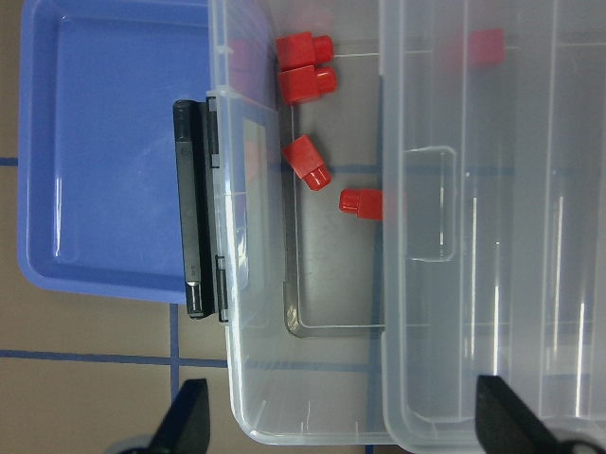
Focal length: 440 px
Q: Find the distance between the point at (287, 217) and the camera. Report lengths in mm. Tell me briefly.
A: I'd estimate 495 mm.
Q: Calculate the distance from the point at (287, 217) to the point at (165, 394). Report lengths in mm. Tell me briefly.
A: Estimated: 266 mm.
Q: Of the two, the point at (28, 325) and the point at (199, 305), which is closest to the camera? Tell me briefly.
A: It's the point at (199, 305).
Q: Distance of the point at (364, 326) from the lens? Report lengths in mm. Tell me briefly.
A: About 506 mm.
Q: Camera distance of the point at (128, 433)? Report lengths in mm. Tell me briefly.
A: Close to 545 mm.
